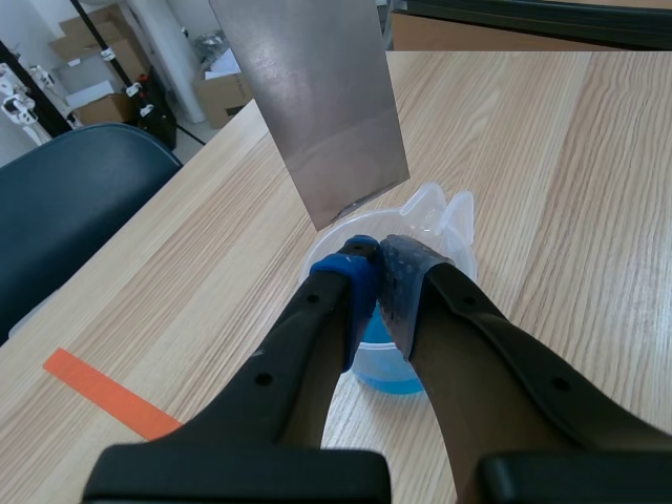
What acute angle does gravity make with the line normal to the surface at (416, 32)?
73°.
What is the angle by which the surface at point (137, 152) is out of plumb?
34°.
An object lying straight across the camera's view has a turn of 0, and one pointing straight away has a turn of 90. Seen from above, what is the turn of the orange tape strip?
29°.
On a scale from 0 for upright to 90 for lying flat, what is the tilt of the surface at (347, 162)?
6°.
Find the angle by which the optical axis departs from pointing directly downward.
44°.
